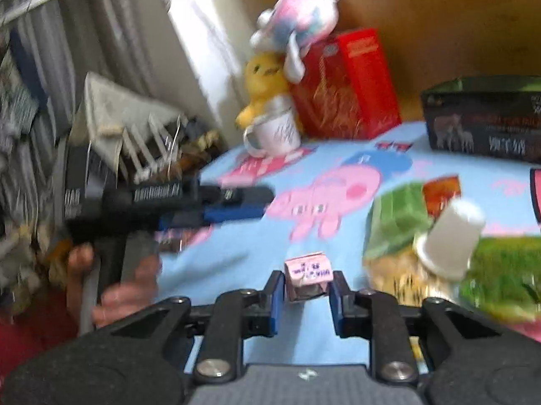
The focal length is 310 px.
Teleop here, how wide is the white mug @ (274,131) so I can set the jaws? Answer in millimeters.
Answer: Approximately 114 millimeters.
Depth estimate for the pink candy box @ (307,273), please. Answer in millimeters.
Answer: Approximately 134 millimeters.
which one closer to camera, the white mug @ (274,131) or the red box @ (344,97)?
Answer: The red box.
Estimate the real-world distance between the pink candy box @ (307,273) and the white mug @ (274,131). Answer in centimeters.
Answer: Approximately 51.7 centimeters.
